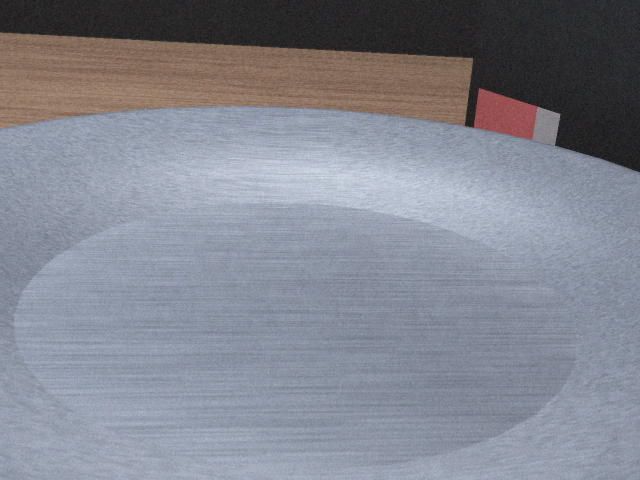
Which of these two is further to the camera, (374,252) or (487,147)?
(487,147)

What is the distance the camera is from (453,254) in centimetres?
23.4

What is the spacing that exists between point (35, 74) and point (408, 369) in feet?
1.149

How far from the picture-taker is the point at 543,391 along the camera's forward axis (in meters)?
0.168

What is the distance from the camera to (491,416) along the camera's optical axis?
0.159m

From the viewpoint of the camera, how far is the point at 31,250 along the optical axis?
0.705ft

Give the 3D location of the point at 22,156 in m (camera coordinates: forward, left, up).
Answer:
(0.248, 0.092, 0.026)

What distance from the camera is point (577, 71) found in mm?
303

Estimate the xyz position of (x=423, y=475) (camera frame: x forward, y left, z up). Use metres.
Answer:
(0.137, -0.018, -0.040)

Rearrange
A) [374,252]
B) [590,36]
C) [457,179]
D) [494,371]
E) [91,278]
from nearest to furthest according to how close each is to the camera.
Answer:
1. [494,371]
2. [91,278]
3. [374,252]
4. [457,179]
5. [590,36]

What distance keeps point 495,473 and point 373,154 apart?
16.6cm

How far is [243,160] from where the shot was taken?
0.921 feet

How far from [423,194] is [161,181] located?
8.7 cm

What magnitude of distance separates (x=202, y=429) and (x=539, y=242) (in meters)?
0.128

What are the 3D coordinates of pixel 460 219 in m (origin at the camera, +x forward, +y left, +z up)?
(0.255, -0.045, 0.007)

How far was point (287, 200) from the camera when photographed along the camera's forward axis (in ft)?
0.877

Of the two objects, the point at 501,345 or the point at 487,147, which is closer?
the point at 501,345

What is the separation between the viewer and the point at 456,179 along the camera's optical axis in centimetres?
27.2

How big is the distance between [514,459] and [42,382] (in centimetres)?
9.3

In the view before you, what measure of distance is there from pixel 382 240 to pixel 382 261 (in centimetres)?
1.6

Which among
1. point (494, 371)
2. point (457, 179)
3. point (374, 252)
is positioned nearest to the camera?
point (494, 371)

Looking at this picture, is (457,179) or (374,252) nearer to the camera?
(374,252)

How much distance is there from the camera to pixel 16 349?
17.2cm
